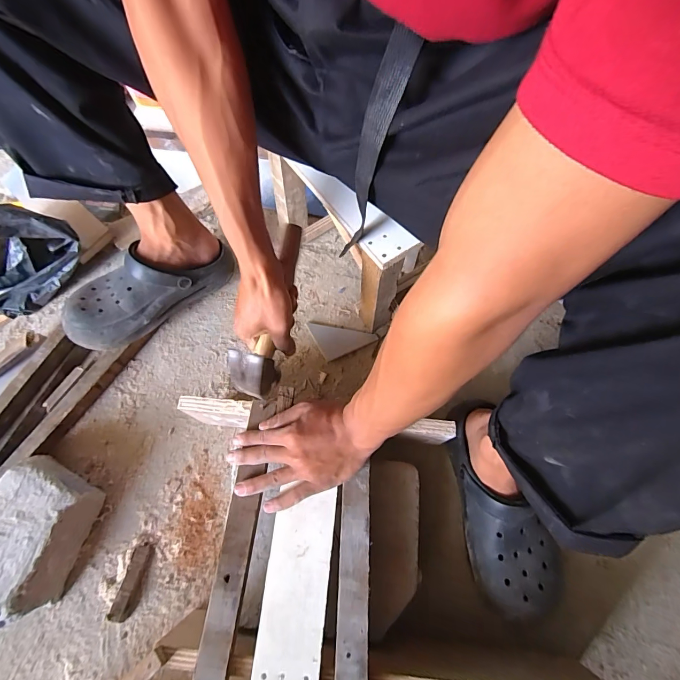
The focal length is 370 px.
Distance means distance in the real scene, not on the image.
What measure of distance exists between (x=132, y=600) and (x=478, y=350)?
21.88 inches

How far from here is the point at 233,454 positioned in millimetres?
428

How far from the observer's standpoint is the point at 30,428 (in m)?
0.560

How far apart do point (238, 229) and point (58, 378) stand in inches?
17.49

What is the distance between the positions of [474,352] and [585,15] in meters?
0.147

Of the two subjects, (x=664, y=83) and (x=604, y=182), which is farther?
(x=604, y=182)

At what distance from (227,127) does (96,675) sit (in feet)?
2.147

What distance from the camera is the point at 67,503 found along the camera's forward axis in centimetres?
47.2

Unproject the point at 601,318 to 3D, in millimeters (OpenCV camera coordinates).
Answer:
(184, -15, 258)

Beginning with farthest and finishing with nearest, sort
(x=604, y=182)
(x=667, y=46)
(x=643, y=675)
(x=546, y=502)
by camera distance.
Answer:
(x=643, y=675) > (x=546, y=502) > (x=604, y=182) > (x=667, y=46)

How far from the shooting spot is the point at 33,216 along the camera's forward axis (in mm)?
570

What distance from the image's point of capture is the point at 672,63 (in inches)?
4.32

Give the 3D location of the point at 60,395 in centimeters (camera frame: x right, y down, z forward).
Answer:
(-44.4, 8.8, 58.2)

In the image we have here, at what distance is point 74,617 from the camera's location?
0.480 metres

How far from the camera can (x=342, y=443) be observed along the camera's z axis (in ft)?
1.304

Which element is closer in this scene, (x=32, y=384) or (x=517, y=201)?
(x=517, y=201)

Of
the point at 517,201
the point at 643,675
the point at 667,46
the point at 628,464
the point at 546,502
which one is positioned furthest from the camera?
the point at 643,675

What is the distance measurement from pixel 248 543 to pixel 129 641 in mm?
247

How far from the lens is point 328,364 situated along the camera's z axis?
0.614m

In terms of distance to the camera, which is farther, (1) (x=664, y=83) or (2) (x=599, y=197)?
(2) (x=599, y=197)

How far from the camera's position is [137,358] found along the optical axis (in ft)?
2.051

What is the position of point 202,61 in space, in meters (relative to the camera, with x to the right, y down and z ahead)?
(-0.112, -0.227, 0.299)

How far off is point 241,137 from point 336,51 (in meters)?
0.109
